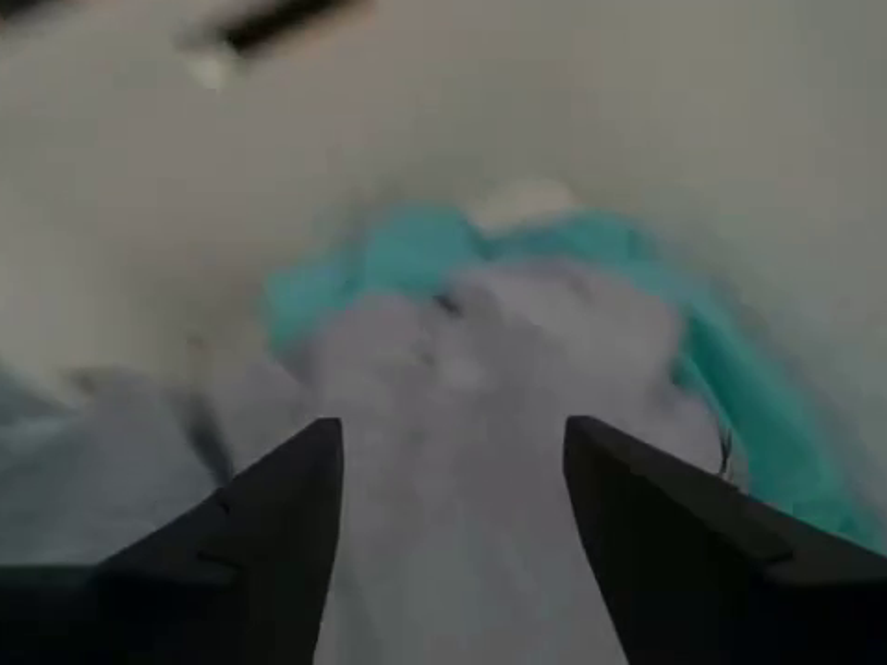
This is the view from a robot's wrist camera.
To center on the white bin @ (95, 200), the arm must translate left.
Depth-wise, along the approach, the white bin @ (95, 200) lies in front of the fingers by 0.180 metres.
